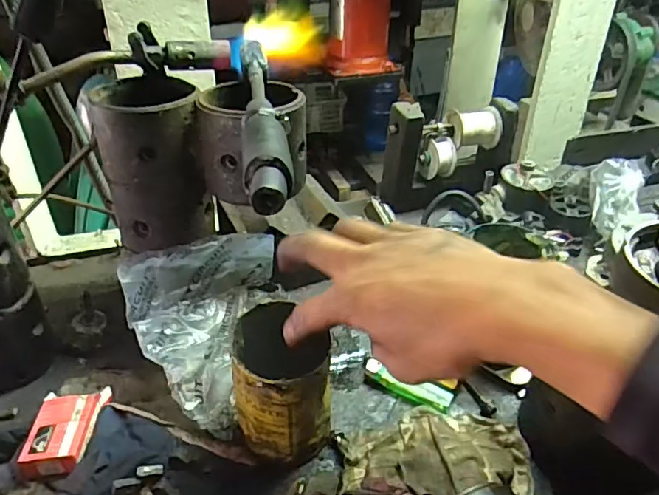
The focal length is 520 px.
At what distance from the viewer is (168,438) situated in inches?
16.24

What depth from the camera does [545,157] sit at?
3.243 feet

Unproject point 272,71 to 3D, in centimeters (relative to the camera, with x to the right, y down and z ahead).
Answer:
(-5.7, -17.5, 51.9)

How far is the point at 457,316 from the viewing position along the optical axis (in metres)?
0.259

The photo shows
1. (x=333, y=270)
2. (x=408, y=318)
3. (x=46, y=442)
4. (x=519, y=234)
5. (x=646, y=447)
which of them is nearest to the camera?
(x=646, y=447)

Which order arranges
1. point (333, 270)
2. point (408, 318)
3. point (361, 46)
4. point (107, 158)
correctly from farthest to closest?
point (361, 46) > point (107, 158) > point (333, 270) > point (408, 318)

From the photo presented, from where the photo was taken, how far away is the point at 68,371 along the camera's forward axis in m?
0.486

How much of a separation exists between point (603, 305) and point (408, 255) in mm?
99

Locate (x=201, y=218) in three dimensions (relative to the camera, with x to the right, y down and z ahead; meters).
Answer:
(-0.117, -0.027, 0.478)

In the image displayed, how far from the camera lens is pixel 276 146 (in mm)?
319

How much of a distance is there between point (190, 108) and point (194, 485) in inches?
11.54

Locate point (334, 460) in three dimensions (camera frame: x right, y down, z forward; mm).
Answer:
(4, 171, 422)

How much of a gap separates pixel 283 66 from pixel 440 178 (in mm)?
296

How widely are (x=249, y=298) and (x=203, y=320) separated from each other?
0.176 ft

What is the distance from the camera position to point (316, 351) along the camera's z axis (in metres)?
0.357

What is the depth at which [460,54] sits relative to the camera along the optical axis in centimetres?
116.5

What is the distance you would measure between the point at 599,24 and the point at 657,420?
850 mm

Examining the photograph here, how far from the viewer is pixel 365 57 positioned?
2.963ft

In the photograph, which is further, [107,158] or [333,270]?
[107,158]

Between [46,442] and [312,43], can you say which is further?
[312,43]

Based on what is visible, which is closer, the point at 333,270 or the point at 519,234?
the point at 333,270

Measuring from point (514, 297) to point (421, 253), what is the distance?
62mm

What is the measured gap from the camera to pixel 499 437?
42.6 cm
